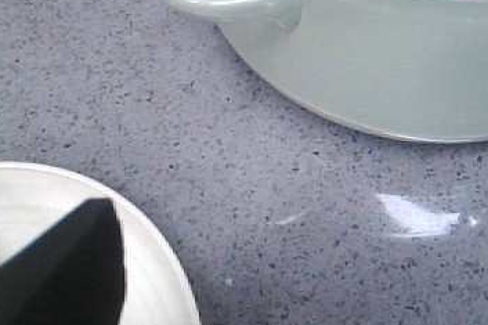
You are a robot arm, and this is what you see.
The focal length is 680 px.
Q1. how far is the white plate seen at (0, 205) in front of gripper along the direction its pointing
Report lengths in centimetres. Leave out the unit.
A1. 16.4

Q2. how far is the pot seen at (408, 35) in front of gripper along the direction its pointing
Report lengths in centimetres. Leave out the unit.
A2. 13.0

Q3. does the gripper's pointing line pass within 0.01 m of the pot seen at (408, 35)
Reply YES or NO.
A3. NO

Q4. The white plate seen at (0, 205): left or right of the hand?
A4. left

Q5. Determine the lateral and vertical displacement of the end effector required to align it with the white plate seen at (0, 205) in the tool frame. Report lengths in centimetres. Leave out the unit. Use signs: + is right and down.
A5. (-14.6, 10.1)

